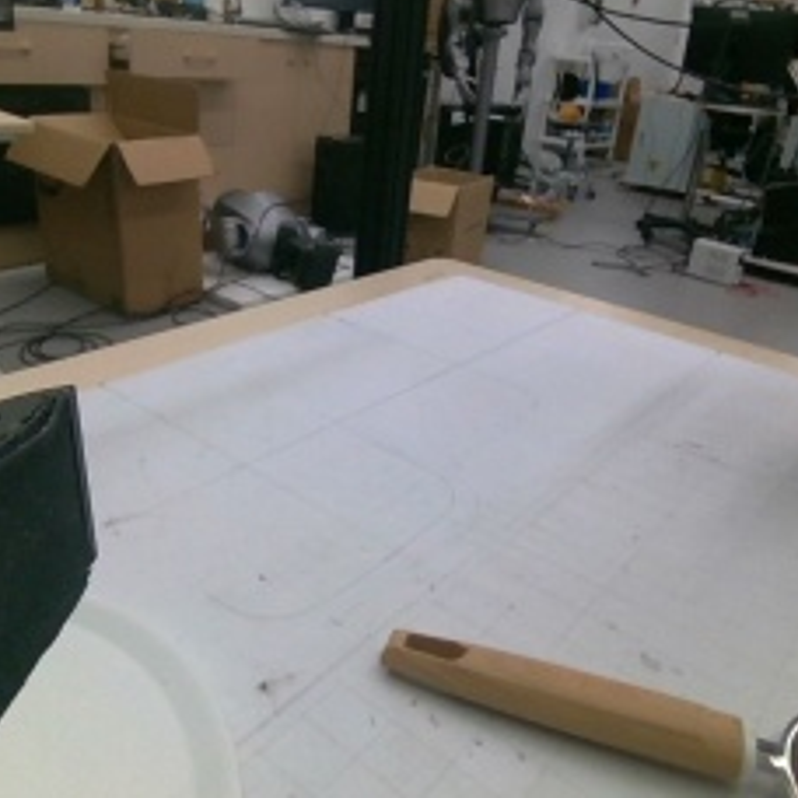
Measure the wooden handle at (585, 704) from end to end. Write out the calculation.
Real size ≈ 12.0 cm
Edges: (389, 643), (747, 755)
Apparent size = √((747 - 389)² + (755 - 643)²) = 375 px
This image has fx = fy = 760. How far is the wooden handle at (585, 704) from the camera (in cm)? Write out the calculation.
Depth = focal length · real size / apparent size = 760 · 12.0 / 375 = 24.3 cm
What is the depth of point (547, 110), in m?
4.78
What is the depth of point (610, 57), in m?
4.74
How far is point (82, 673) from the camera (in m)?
0.25
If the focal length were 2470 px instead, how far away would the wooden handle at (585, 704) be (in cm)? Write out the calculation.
Depth = focal length · real size / apparent size = 2470 · 12.0 / 375 = 79.0 cm
